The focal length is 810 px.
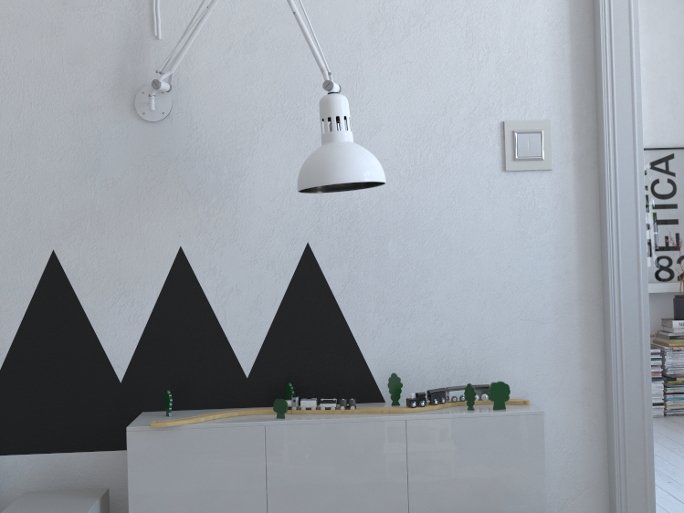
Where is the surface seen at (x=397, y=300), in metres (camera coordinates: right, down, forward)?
(0.14, 0.11, 2.07)

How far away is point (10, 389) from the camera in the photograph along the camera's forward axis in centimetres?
203

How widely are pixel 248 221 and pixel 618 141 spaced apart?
3.14ft

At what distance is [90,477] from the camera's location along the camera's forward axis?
204cm

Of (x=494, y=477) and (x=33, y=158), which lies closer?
(x=494, y=477)

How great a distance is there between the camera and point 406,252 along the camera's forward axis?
6.78 ft

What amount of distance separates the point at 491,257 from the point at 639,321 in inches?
15.9

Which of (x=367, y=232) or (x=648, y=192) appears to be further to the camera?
(x=648, y=192)

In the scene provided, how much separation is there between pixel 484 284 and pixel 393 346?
0.93ft

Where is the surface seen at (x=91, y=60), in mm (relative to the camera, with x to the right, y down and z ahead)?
(-628, -492, 2035)

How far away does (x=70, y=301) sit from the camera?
2035 millimetres

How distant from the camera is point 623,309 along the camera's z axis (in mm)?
2039

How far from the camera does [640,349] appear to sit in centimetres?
204

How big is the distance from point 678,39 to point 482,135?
3.52m

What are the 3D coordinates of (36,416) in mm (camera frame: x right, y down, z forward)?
(-761, 398, 2035)

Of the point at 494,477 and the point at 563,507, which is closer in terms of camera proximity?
the point at 494,477

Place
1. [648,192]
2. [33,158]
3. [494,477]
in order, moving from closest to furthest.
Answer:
[494,477] < [33,158] < [648,192]

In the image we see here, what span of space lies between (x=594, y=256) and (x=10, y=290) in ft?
4.85

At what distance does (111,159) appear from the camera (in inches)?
80.2

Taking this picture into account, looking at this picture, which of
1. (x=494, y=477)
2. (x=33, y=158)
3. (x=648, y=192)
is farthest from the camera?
(x=648, y=192)

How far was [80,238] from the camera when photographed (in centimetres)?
204

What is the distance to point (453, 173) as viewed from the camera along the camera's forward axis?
2.07m

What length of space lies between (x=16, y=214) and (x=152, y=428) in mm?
645
